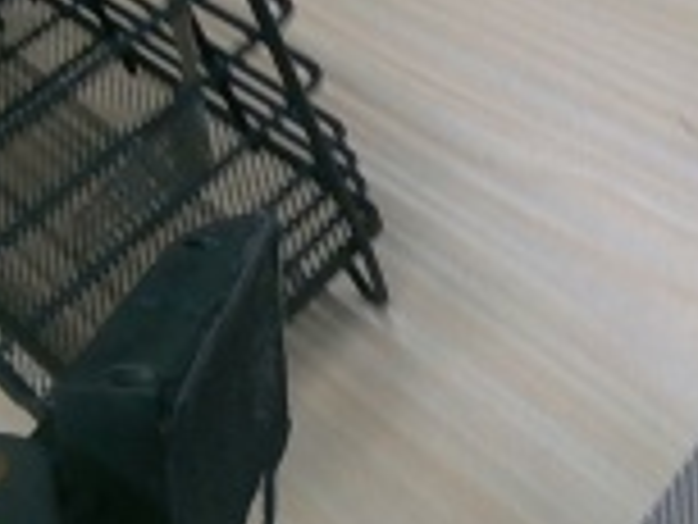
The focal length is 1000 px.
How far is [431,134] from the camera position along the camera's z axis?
10.83 inches

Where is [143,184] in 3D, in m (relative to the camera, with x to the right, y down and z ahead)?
(-0.056, -0.022, 0.286)

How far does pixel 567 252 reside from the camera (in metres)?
0.242

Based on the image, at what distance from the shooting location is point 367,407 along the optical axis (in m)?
0.233

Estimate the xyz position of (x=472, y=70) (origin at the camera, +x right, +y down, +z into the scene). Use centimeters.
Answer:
(3.6, -5.6, 28.5)

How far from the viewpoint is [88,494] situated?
7.2 cm

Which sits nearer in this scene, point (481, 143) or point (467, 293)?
point (467, 293)

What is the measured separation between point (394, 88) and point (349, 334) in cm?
8.2

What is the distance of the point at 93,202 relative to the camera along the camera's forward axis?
0.286m

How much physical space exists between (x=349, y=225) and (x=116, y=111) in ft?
0.375

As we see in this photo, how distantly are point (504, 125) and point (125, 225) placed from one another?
0.107 m

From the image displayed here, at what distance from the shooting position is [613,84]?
0.882 feet

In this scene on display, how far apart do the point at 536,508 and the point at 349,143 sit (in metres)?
0.118

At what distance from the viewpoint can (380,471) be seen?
0.223 metres

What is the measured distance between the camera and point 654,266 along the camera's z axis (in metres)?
0.234

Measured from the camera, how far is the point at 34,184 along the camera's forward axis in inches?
11.73

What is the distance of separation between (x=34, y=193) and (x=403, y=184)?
0.355 feet

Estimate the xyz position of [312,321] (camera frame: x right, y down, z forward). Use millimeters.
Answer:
(-8, 14, 250)

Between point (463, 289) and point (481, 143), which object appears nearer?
point (463, 289)

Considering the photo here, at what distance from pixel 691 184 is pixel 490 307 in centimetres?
6.1

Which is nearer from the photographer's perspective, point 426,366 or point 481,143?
point 426,366
